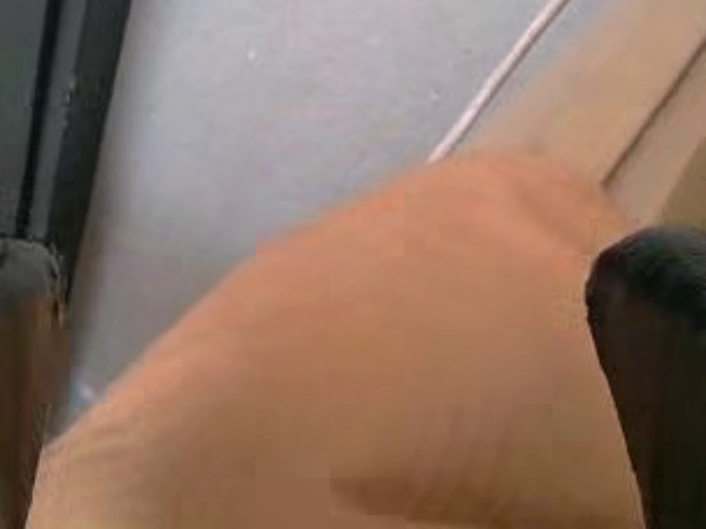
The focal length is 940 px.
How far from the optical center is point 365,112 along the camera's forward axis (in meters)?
0.637

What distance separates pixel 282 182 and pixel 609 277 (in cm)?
60.3

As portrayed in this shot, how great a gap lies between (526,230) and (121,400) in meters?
0.080

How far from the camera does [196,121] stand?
70.2 centimetres

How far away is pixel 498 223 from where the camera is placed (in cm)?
17.5

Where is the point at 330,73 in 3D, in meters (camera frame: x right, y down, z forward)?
(-0.014, -0.130, 0.633)

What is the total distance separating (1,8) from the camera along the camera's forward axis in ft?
2.129

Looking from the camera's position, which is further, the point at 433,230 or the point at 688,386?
the point at 433,230

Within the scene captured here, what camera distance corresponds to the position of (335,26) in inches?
24.14

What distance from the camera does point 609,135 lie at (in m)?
0.229

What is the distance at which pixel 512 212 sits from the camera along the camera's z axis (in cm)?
18.0

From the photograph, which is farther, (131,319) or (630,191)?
(131,319)

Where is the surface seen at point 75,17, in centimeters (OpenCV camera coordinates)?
(-19.4, -17.4, 63.9)

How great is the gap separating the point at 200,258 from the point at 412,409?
25.66 inches

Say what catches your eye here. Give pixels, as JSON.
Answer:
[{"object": "tan cloth", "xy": [370, 497]}]

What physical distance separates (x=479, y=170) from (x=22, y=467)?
0.414 ft

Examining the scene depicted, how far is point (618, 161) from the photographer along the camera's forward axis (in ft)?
0.717
